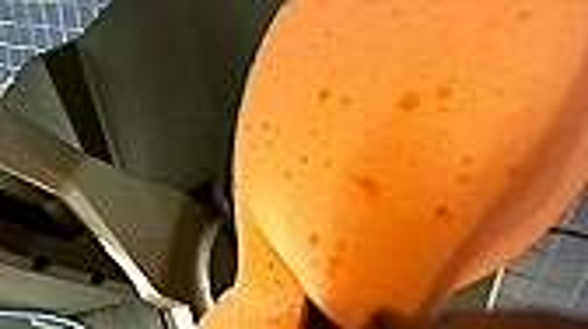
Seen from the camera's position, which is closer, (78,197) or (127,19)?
(78,197)

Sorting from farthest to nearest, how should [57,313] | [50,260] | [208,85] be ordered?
[208,85]
[57,313]
[50,260]

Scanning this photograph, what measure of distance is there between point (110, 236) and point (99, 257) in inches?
0.80

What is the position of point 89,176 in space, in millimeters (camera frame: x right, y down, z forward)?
(-134, 6, 207)

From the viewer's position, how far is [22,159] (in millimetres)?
192

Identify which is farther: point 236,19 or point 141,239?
point 236,19

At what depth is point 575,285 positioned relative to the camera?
0.508 m

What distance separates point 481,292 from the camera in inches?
8.57

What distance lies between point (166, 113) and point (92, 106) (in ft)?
0.392

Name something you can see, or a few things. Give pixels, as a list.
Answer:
- orange sponge (393, 148)

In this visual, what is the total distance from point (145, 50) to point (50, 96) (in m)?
0.137

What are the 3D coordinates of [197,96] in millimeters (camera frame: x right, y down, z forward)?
(-95, -76, 329)

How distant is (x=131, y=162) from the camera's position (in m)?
0.382

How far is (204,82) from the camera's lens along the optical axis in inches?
12.64

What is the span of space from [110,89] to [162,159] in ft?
0.378

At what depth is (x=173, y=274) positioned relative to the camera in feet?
0.714

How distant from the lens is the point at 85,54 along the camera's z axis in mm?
394

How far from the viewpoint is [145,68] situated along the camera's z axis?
0.353 metres
